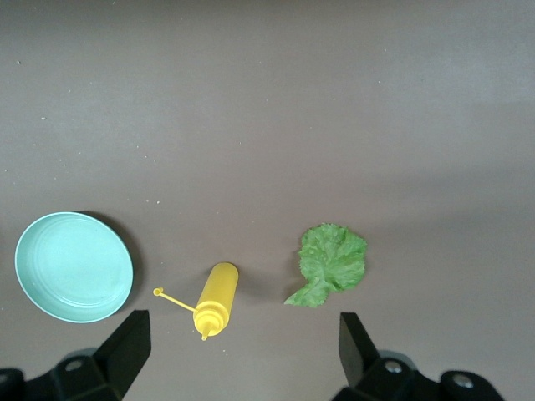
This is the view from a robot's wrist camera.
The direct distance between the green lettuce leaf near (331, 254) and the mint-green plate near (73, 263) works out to 44.5 cm.
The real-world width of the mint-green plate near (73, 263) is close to 19.9 cm.
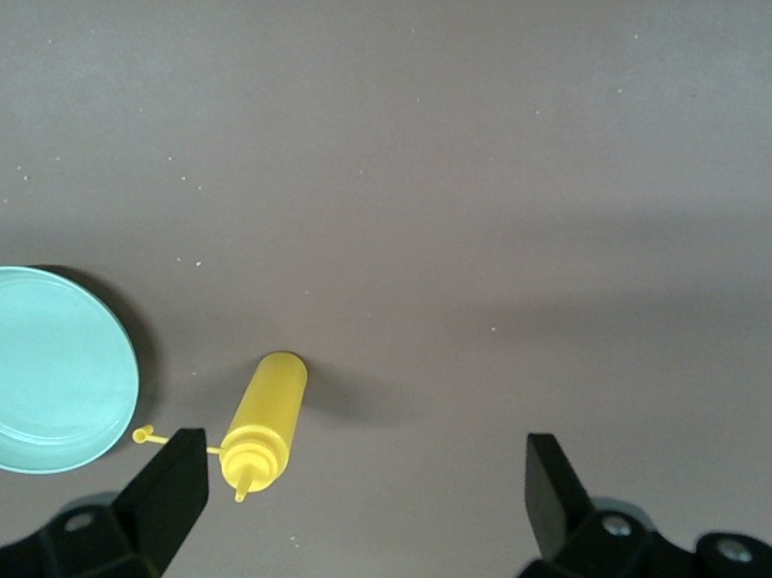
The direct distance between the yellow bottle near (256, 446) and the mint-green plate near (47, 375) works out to 27.2 cm.
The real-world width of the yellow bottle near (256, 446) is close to 4.6 cm.
